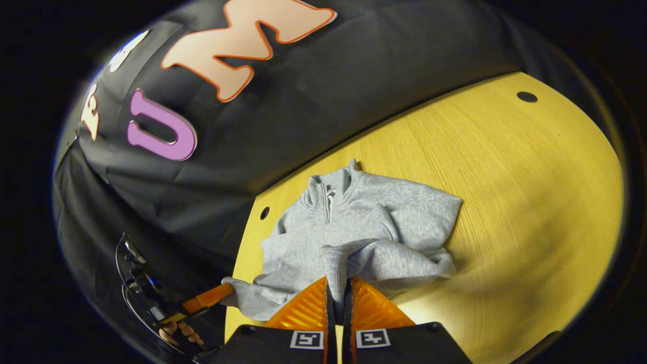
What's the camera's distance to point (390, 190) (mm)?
Approximately 313 millimetres.
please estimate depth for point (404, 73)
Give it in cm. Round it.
I'd estimate 32 centimetres.
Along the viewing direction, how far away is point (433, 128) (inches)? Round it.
15 inches, roughly.
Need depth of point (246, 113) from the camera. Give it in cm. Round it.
Maybe 42 centimetres.
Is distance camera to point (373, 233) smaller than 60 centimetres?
Yes.
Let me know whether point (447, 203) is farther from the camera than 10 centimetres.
Yes.
